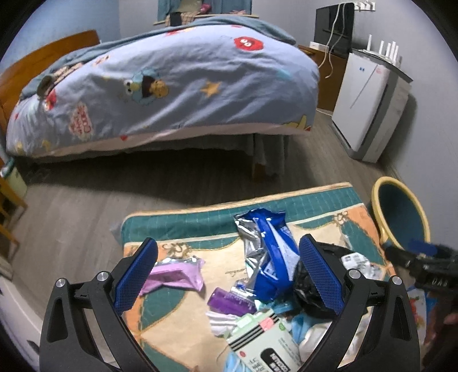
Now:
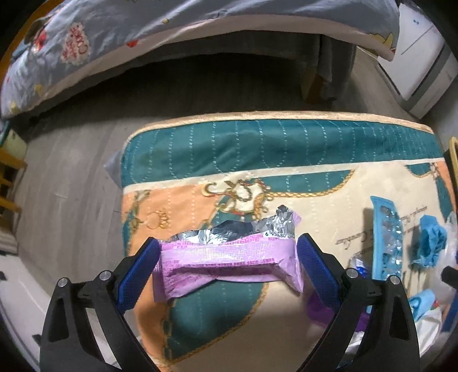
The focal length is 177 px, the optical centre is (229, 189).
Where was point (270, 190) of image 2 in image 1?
[190, 247]
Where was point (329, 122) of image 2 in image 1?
[228, 210]
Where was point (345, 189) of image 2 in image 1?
[233, 246]
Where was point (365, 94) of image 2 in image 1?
[313, 159]
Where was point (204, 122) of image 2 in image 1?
[163, 214]
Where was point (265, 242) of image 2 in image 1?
[183, 268]
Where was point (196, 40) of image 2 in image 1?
[168, 140]
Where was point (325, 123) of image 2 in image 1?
[224, 211]
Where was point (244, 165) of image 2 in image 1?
[179, 236]
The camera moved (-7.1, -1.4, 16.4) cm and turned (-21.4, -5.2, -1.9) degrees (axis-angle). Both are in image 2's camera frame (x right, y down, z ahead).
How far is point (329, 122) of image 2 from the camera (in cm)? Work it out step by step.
Match in image 1: (228, 210)
Lens distortion: too large to triangulate
Estimated depth ~ 14.1 cm
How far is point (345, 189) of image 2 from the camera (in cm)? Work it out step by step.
Match in image 1: (233, 246)
Lens distortion: too large to triangulate
Estimated depth ~ 13.0 cm
